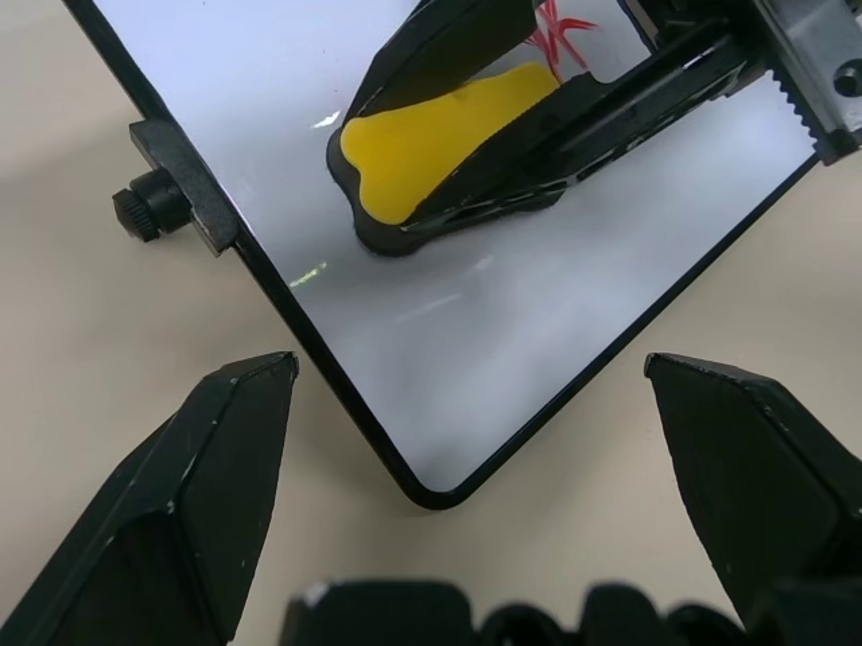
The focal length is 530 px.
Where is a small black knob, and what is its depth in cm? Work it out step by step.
Pixel: (151, 207)
Endpoints: (122, 224), (180, 189)
Span in pixels = sqrt((180 - 122)^2 + (224 - 189)^2) = 68 px
Real span: about 1.4 cm
Depth = focal length * real span / span in pixels = 530 * 1.4 / 68 = 10.9 cm
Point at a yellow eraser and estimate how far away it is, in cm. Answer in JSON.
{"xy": [406, 148], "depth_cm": 12.5}
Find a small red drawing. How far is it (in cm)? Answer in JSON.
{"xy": [546, 41], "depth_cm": 15.7}
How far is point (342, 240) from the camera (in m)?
0.131
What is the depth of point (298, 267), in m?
0.125
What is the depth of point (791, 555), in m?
0.066
